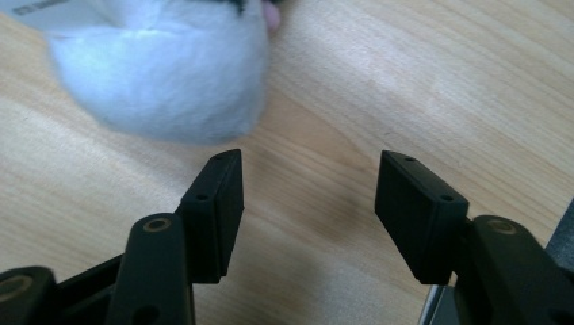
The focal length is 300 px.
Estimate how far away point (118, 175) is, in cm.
10.9
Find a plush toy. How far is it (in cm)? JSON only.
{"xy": [161, 69], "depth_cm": 5.7}
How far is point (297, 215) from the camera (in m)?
0.116
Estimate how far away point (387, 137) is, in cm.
11.6
